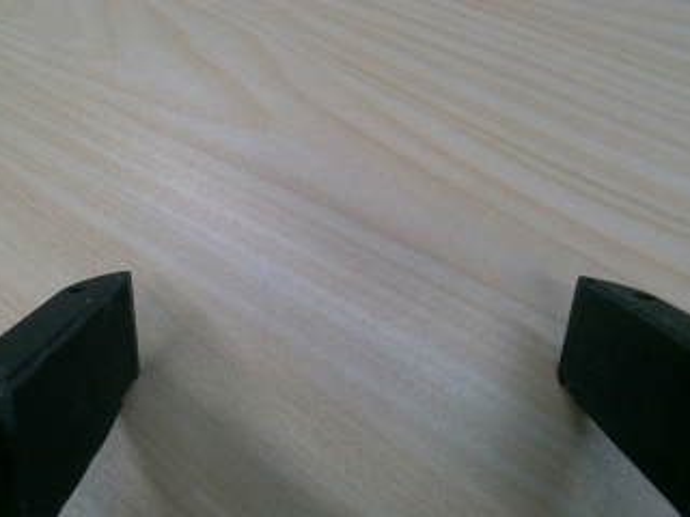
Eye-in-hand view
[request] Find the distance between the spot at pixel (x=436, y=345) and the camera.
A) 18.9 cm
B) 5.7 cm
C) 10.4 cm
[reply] C
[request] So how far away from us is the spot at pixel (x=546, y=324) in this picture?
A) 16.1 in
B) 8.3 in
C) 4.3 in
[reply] C
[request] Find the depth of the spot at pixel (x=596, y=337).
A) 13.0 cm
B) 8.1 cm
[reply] B
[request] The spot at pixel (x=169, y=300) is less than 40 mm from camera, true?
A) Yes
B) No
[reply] B
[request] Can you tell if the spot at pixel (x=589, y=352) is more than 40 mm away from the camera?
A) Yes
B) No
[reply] A
